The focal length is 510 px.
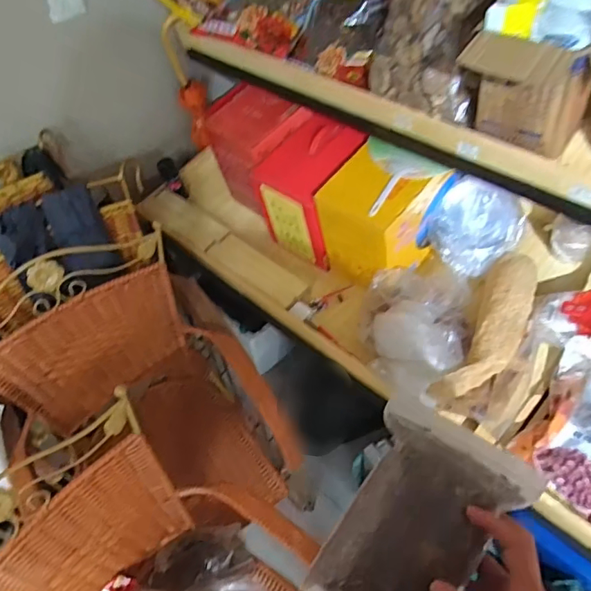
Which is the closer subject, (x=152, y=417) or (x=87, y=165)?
(x=152, y=417)

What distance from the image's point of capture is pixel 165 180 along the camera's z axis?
1526 millimetres

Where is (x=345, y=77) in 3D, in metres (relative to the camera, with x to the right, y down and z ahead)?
(0.106, -0.459, 1.086)

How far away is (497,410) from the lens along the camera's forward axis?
101.6 centimetres

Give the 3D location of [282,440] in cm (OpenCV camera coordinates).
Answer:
(-3.2, 34.8, 123.6)

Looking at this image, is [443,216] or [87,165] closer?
[443,216]

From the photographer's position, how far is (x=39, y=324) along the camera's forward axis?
1012 millimetres

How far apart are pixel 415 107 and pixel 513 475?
0.715 metres

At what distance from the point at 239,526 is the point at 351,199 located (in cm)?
76.2

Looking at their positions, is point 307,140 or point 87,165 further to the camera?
point 87,165

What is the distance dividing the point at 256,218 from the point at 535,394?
827 millimetres

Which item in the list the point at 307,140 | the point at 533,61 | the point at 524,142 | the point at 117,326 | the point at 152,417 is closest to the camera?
the point at 533,61

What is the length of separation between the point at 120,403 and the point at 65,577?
0.329 meters

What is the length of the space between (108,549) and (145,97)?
123.7 centimetres

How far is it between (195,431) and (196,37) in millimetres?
1010

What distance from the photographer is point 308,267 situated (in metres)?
1.370

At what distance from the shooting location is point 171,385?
135.9 cm

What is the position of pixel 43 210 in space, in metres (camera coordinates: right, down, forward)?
(-0.556, -0.188, 1.135)

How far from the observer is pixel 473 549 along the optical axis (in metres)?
0.457

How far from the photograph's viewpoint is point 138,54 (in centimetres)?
148.2

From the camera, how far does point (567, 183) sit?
879mm

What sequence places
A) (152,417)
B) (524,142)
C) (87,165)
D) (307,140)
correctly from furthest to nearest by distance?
(87,165) > (152,417) > (307,140) > (524,142)

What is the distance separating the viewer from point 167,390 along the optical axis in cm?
136.1
